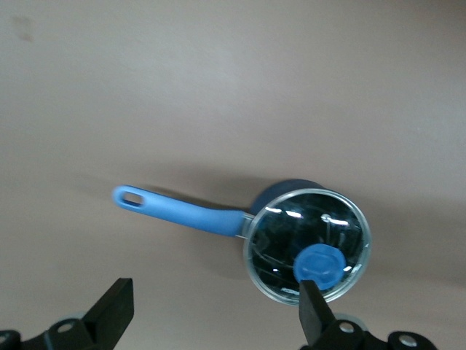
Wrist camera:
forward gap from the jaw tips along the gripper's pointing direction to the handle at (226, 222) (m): 0.206
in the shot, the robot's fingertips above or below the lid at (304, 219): below
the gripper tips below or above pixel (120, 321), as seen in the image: above
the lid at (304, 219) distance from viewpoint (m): 0.368
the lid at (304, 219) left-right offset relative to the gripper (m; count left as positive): -0.101
